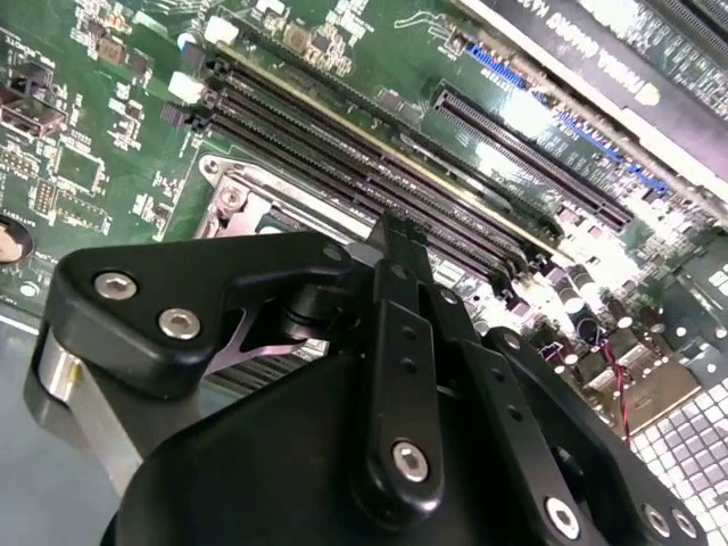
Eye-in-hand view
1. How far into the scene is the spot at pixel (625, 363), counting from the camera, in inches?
7.9 inches
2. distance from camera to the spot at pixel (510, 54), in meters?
0.085 meters
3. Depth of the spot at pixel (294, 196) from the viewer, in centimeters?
17.7 centimeters
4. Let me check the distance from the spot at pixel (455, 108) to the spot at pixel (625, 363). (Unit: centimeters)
13.9 centimeters
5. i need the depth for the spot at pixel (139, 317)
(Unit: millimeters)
69 millimeters
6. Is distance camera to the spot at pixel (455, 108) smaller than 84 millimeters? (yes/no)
No
